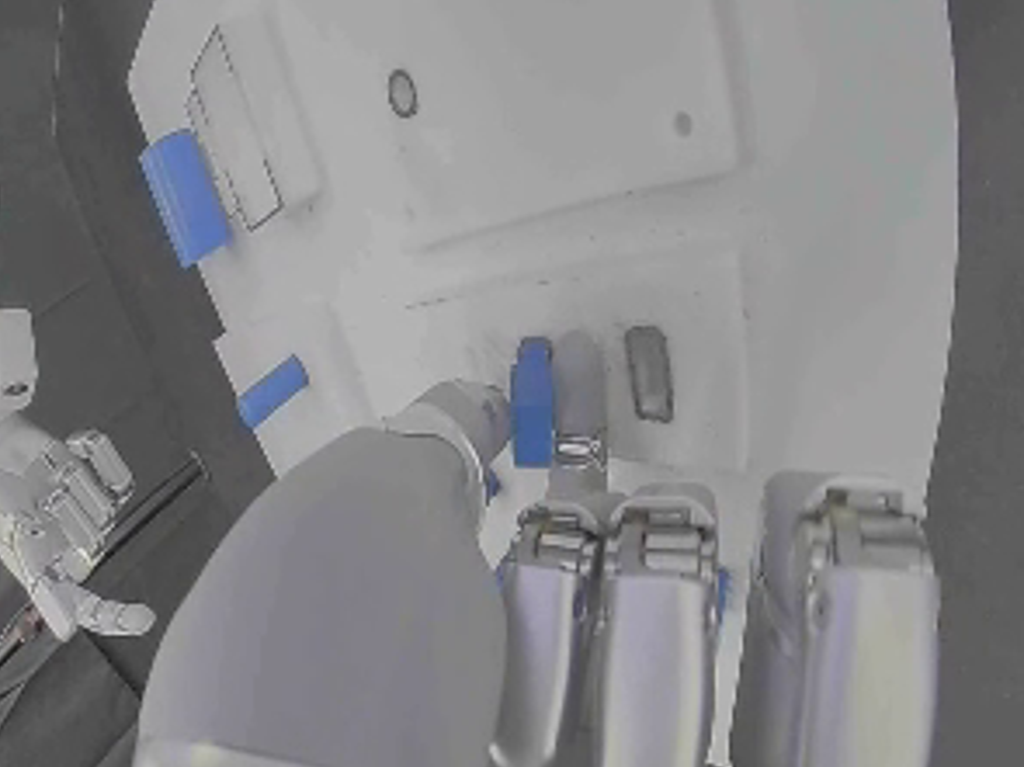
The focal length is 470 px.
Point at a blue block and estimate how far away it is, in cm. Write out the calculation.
Location: (178, 178)
Edge pixels: (164, 136), (207, 253)
Apparent size = √((207 − 164)² + (253 − 136)²) = 125 px
Physical size ≈ 6.1 cm
Depth = focal length × physical size / apparent size = 470 × 6.1 / 125 = 22.9 cm
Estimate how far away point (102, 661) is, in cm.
81.9
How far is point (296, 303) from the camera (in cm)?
23.6
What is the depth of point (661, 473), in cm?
14.4
